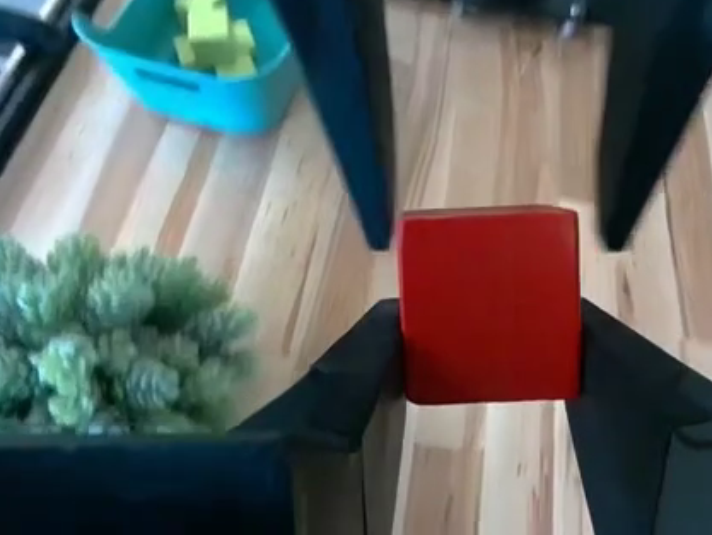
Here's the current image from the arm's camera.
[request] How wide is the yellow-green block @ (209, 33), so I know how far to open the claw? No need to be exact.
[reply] Approximately 3 cm.
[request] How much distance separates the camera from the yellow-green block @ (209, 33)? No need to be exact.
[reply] Approximately 43 cm.
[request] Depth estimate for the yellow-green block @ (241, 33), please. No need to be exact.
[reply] Approximately 45 cm.
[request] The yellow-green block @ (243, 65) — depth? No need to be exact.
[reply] Approximately 45 cm.
